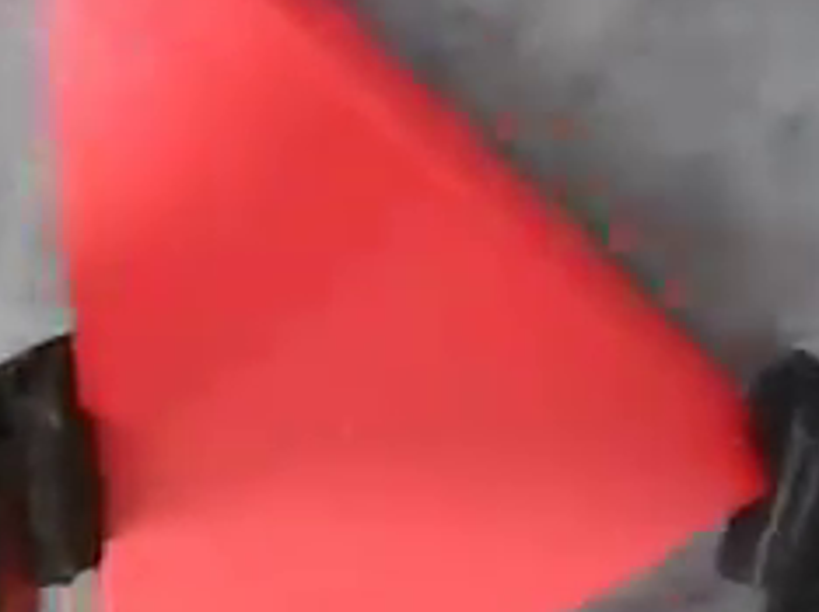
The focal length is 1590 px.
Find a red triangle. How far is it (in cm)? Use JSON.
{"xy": [404, 428], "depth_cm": 11.0}
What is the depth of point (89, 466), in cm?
11.1
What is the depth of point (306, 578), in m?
0.117
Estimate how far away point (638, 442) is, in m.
0.109
